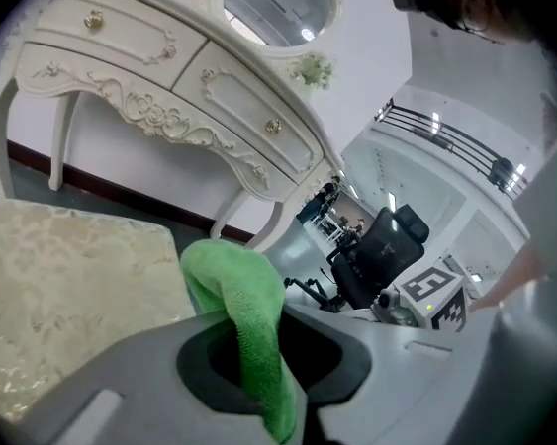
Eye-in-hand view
[request] how far between the point at (318, 166) and the cloth near (240, 298)
Use millimeters.
[reply] 471 mm.
[request] i need the depth for the cloth near (240, 298)
Use millimeters.
[reply] 74 mm.
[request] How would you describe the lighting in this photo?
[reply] The room is brightly lit, with bright ceiling lights visible in the background.
[request] Where along the depth axis is the point at (270, 156), counting from the camera? Use millimeters.
[reply] 351 mm.
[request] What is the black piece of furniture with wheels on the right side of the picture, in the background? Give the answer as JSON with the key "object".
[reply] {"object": "office chair"}
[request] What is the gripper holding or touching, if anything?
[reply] The gripper is holding a green cloth.
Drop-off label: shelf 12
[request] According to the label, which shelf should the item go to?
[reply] Shelf 12
[request] Which of the point at (163, 324) and the point at (224, 317) is the camera farther from?
[reply] The point at (163, 324).
